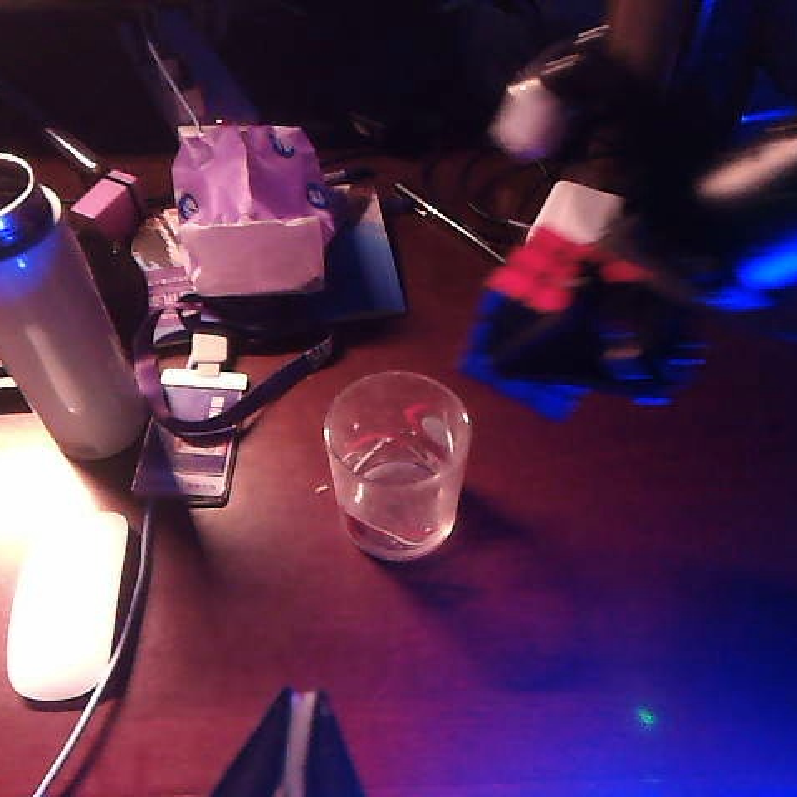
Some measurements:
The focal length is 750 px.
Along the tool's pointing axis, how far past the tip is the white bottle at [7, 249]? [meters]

0.296 m

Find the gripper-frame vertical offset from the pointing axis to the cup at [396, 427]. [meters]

0.159 m down

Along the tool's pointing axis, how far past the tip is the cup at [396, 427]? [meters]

0.331 m

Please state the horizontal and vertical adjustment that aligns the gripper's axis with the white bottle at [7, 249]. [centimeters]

17.5 cm to the left / 3.7 cm down

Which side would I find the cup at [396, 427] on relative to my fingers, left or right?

Right

